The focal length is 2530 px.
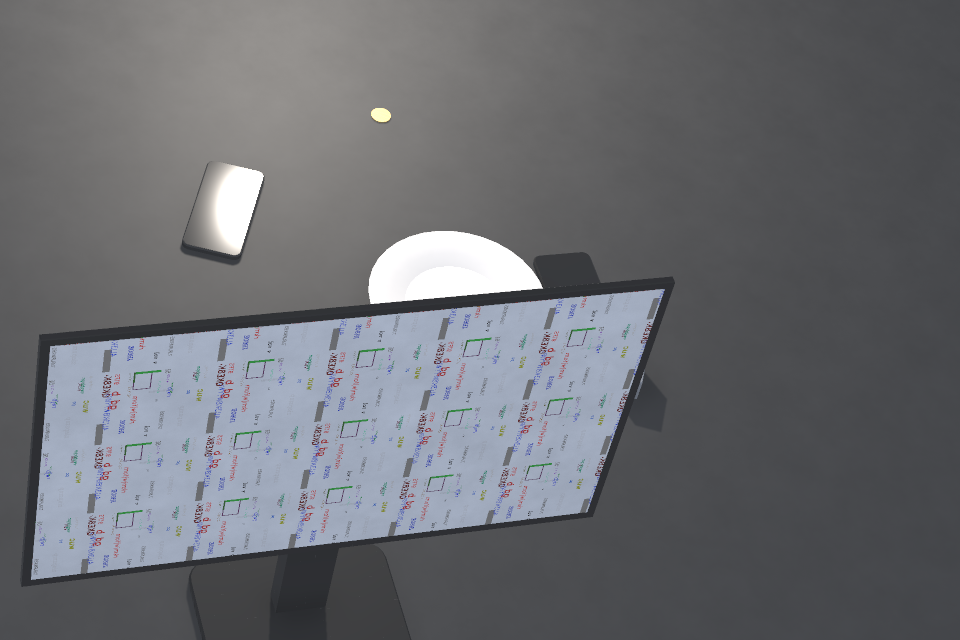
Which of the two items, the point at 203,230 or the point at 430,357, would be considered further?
the point at 203,230

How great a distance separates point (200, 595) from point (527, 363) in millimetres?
484

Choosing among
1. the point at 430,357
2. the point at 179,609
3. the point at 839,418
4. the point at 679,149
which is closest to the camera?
the point at 430,357

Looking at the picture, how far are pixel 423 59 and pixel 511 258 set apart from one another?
0.374 meters

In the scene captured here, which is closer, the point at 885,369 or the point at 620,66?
the point at 885,369

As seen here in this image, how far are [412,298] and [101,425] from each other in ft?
2.454

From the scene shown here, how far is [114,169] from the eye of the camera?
3.103 meters

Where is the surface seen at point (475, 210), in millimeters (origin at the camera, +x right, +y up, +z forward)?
(-6, 137, 3168)

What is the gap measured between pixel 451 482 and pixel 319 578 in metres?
0.196

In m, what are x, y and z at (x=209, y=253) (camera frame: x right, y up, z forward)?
(-0.324, 0.080, 3.035)

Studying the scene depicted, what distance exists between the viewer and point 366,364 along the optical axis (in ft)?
7.869

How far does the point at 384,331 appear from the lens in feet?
7.768

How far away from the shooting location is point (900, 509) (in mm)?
2968

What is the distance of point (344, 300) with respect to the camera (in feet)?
9.935

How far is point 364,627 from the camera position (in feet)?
8.887

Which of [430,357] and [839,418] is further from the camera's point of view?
[839,418]

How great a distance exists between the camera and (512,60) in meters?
3.366

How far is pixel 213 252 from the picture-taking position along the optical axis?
3.033 meters

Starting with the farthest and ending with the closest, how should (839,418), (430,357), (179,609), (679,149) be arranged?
1. (679,149)
2. (839,418)
3. (179,609)
4. (430,357)

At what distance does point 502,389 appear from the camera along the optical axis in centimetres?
248.9

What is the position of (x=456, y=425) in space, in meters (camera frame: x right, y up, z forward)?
(-0.023, -0.105, 2.514)

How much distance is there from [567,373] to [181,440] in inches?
15.19

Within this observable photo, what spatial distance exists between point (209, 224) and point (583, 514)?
651 mm
